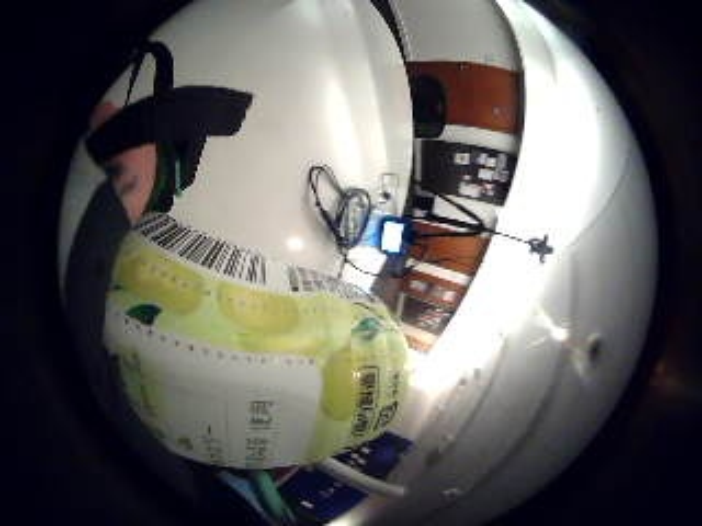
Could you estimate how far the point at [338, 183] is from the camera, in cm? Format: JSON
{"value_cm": 35.0}

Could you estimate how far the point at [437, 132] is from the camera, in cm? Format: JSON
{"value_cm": 123.9}

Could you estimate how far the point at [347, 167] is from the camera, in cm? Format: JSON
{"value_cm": 35.4}

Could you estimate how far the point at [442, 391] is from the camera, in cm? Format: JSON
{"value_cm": 198.2}

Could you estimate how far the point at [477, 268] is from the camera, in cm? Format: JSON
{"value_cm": 254.8}

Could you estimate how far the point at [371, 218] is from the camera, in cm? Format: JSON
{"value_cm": 52.1}

